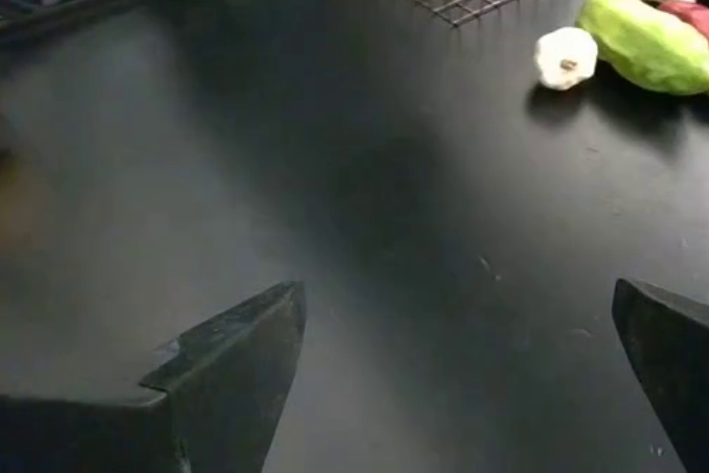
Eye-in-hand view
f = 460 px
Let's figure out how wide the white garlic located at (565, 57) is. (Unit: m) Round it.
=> Just about 0.04 meters.
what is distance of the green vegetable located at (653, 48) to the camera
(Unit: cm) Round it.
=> Approximately 32 centimeters.
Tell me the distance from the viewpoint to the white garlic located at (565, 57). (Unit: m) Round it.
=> 0.33 meters.
